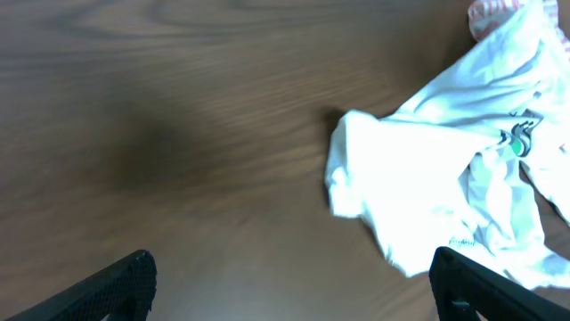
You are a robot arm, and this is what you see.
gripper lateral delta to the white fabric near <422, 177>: right 163 mm
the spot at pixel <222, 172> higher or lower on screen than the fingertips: higher
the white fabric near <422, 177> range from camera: 346 mm
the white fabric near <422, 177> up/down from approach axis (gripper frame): down 98 mm
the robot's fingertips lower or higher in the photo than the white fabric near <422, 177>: lower
